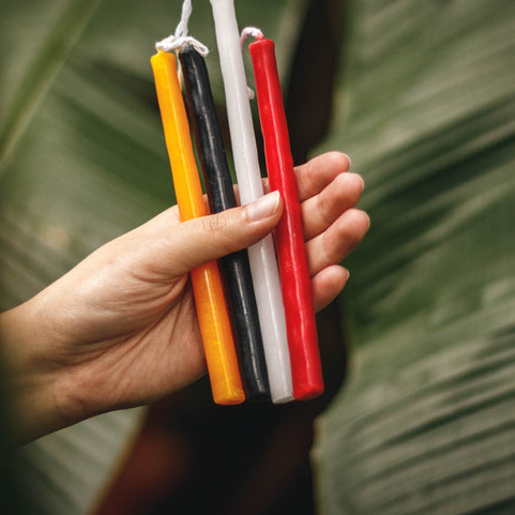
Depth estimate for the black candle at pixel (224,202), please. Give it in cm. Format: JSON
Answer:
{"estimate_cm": 32.6}
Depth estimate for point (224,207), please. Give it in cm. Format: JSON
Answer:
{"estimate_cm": 32.6}
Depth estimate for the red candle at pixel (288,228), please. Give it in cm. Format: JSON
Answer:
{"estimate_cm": 32.6}
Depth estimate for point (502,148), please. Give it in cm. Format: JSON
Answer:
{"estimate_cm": 34.7}
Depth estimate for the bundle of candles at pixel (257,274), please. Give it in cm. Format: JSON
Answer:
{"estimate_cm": 32.7}
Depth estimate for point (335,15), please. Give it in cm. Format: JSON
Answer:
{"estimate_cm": 39.0}
